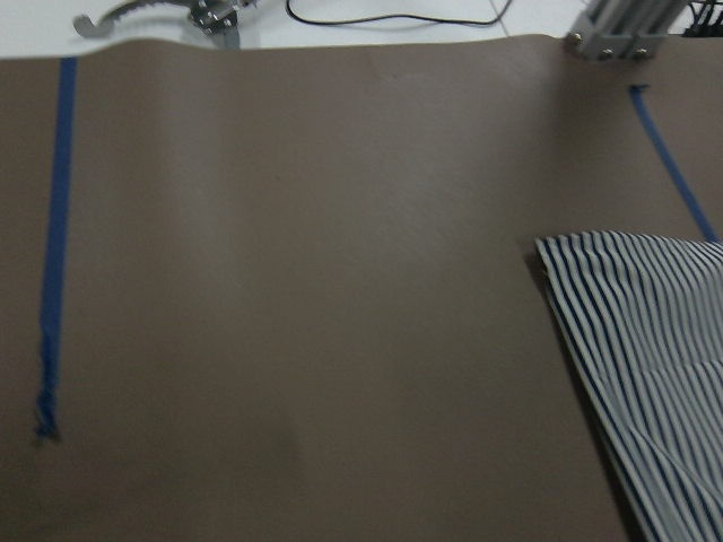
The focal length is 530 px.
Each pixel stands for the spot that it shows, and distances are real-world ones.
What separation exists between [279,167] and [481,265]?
0.137 metres

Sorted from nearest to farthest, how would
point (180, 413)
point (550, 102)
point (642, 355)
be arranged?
1. point (180, 413)
2. point (642, 355)
3. point (550, 102)

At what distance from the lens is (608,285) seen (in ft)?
1.025

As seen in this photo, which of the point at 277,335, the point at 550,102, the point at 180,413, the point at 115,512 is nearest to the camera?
the point at 115,512

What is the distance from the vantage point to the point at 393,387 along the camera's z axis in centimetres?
26.9

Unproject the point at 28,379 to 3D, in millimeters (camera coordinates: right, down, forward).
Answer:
(-157, 50, 246)

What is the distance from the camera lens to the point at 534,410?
274mm

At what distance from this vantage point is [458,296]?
0.299 metres

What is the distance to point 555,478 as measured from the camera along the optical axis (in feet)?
0.853

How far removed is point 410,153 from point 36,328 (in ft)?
0.773

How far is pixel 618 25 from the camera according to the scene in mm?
381

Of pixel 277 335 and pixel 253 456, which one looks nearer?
pixel 253 456

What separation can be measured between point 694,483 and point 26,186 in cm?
39.1

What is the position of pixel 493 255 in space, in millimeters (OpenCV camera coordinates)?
(79, -11, 316)

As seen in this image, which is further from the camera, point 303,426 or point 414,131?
point 414,131

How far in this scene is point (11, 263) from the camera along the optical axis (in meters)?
0.271

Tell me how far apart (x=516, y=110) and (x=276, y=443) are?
0.280 m

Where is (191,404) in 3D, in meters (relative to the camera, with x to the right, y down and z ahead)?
(-0.082, 0.063, 0.252)

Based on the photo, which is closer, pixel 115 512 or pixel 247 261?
pixel 115 512

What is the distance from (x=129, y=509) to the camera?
22.8 cm

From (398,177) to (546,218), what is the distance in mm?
98

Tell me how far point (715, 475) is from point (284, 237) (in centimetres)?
26.3

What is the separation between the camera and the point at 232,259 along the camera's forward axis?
290mm
